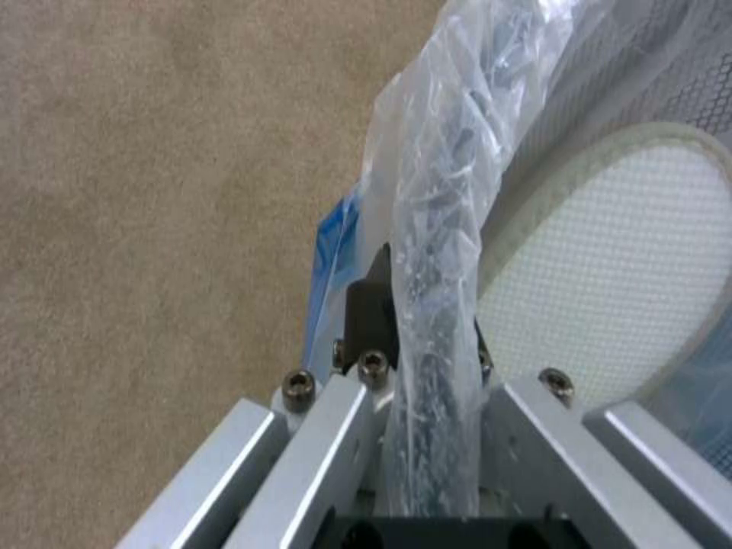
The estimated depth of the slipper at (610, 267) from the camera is 7.3 in.
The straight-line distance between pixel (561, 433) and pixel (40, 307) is 17.7 in.
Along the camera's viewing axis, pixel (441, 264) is 3.9 in out.
